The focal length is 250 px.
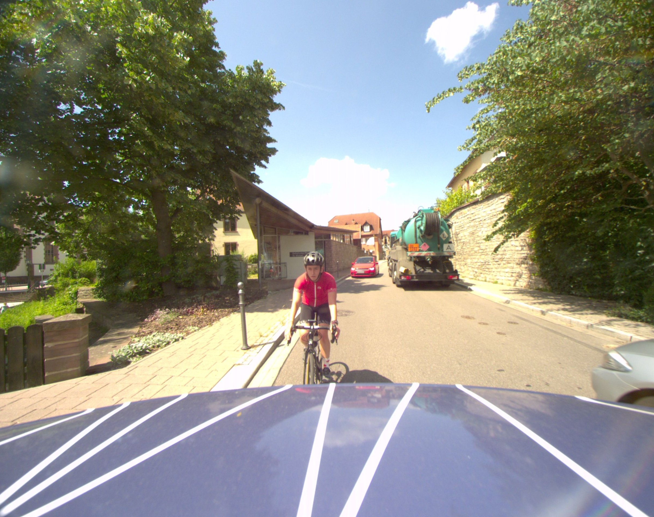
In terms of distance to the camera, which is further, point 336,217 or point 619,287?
point 336,217

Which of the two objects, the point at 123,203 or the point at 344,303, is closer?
the point at 344,303

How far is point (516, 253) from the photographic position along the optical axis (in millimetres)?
9447

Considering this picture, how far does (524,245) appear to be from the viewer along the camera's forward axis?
9.09 meters

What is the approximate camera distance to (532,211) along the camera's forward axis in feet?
23.7

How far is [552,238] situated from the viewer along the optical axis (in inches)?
294

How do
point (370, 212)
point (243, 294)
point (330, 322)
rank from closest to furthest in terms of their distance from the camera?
point (330, 322), point (243, 294), point (370, 212)

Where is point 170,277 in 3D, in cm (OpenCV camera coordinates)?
(-630, 78, 1009)

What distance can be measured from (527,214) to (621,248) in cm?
215

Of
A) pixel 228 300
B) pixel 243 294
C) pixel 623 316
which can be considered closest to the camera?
pixel 623 316

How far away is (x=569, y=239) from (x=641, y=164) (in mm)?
2057

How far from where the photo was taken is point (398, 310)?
7.26 m

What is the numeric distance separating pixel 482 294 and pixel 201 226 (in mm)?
14528

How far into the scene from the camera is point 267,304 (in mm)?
8056

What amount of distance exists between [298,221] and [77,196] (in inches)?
373

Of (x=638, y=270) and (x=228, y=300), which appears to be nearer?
(x=638, y=270)

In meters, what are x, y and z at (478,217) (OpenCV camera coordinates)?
(7.49, -2.02, 11.97)

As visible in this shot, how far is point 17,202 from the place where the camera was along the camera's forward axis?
957 centimetres

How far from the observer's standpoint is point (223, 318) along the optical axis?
6.44 meters

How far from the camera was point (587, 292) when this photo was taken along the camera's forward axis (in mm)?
6705

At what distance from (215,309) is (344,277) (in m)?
10.8

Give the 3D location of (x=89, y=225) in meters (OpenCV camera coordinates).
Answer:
(-11.73, -1.64, 12.48)

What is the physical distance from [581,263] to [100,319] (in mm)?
14847
